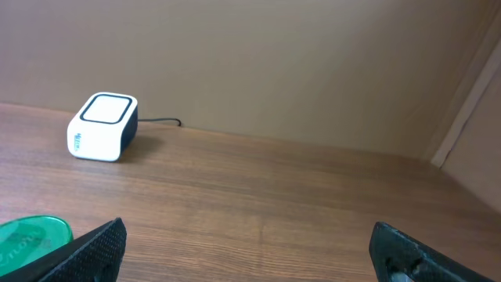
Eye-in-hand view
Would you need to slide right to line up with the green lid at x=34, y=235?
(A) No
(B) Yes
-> A
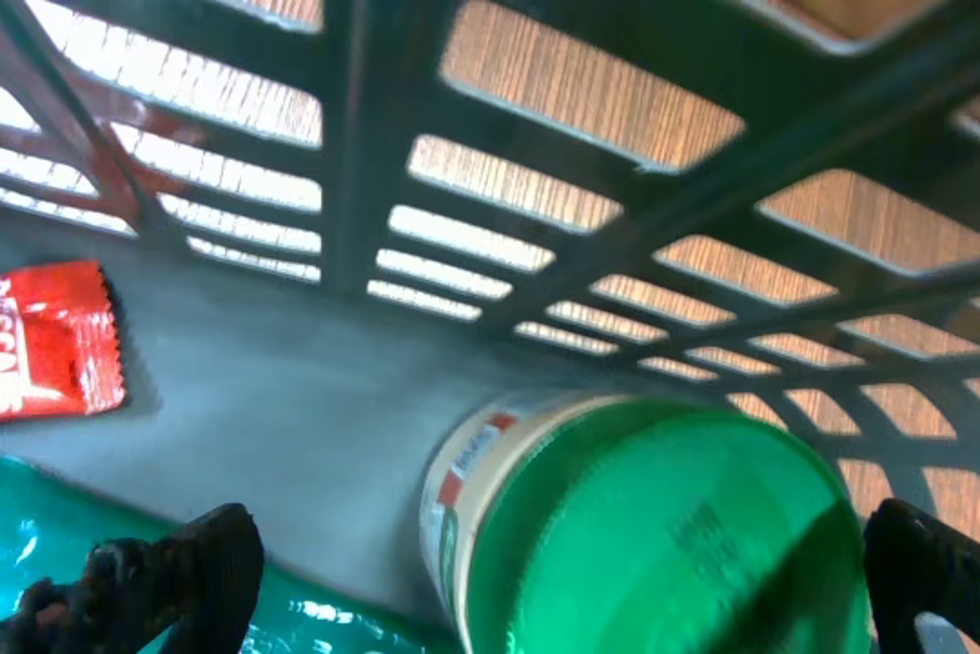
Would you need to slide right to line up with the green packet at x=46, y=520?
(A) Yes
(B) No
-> B
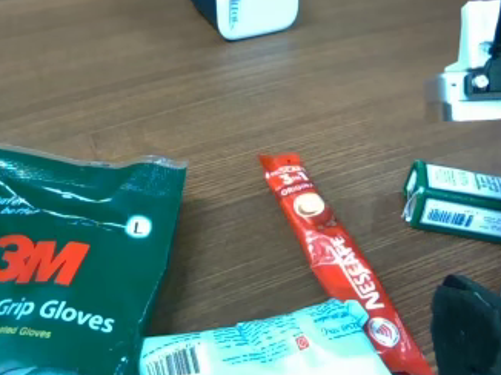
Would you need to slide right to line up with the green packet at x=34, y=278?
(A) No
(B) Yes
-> A
